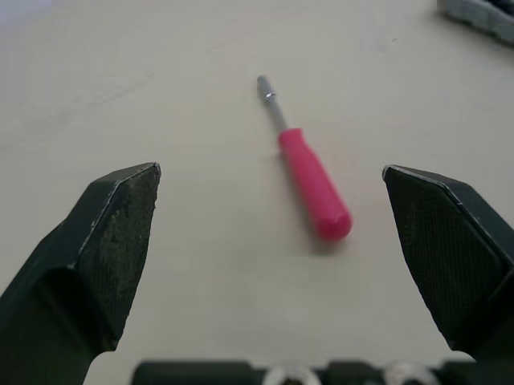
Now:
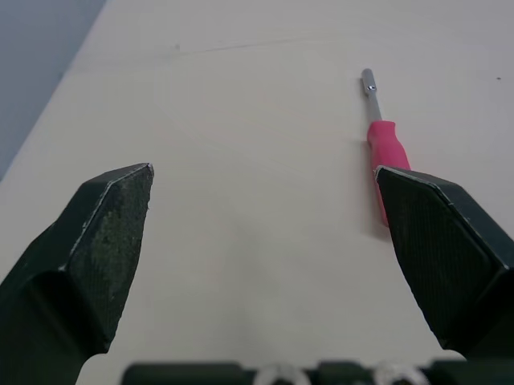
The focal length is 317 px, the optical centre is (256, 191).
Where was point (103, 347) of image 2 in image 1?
on the gripper
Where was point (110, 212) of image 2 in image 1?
on the gripper
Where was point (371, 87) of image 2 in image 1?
[269, 94]
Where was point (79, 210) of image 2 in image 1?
on the gripper
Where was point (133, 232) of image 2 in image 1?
on the gripper
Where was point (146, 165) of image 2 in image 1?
on the gripper
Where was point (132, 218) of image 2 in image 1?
on the gripper
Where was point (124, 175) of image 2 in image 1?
on the gripper
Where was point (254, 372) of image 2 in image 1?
on the gripper
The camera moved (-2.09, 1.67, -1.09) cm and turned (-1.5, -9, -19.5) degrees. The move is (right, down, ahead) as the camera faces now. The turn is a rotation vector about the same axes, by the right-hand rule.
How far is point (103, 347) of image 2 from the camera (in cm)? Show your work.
In image 1: it moves with the camera, so can't triangulate
Depth by eye ~ 6.6 cm
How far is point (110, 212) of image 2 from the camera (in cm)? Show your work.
In image 1: it moves with the camera, so can't triangulate
Depth by eye ~ 6.8 cm
